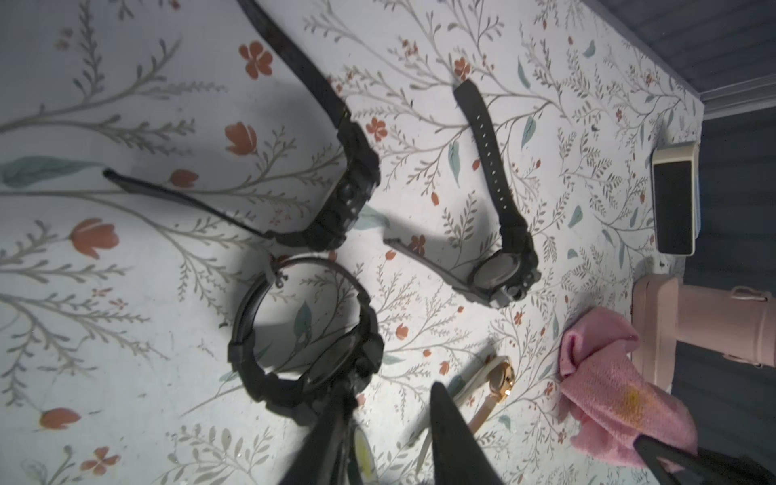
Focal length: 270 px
### With the picture turned half a revolution, where would the black watch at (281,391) lie relative to the gripper, left or right?
(1) right
(2) left
1

### After a vertical cut through the gripper's center, which piece, left or right, should I keep to hold on to the black watch?
(1) left
(2) right
1

### If the right half of the photo were blacked out, could you still see the part of the pink cloth at (621,408)?
(1) yes
(2) no
2

### Could the gripper sweep through the whole right half of the photo and hit the part of the pink cloth at (621,408)?
(1) no
(2) yes
2

